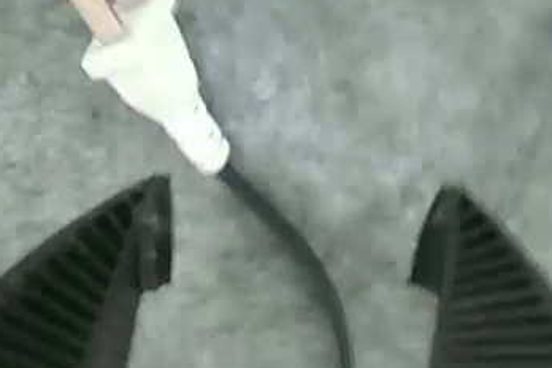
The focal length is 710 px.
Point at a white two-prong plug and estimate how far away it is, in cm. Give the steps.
Location: (140, 53)
Edges: (95, 79), (186, 46)
Apparent span = sqrt((186 - 95)^2 + (79 - 46)^2) = 97 px
True span ≈ 1.9 cm
Distance from the camera = focal length * true span / apparent span = 710 * 1.9 / 97 = 13.9 cm
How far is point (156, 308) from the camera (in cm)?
17.0
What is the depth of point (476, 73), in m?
0.157
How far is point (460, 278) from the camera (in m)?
0.102
